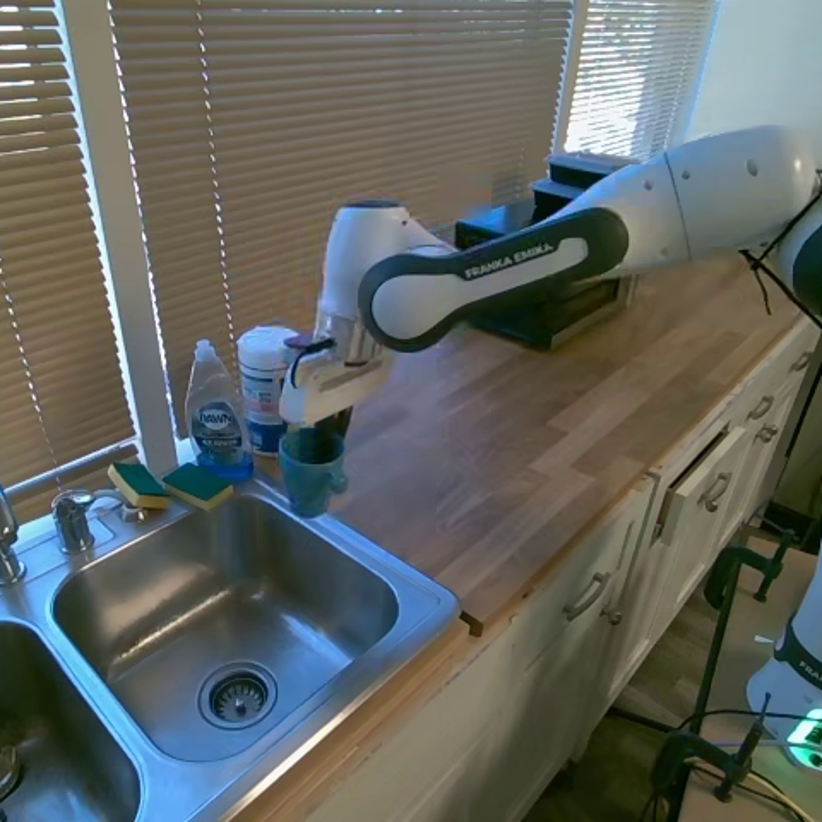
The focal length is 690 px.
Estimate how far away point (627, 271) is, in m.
0.66
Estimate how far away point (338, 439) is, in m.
0.92
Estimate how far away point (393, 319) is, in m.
0.69
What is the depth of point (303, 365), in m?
0.79
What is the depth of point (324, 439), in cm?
90.9
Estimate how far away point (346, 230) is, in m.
0.77
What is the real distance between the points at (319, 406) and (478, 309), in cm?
23.9
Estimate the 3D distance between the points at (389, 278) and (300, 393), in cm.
18.4
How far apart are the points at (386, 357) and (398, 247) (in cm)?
18.3
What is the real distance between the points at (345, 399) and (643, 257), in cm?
37.6
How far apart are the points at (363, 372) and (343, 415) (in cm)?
6.3
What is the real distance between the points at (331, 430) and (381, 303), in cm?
24.6
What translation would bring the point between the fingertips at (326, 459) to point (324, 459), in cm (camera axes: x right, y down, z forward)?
-0.2, -0.1, -1.0
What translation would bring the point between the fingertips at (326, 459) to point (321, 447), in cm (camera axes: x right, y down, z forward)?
-0.7, -1.7, -1.6
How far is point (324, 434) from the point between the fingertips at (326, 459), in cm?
4.8
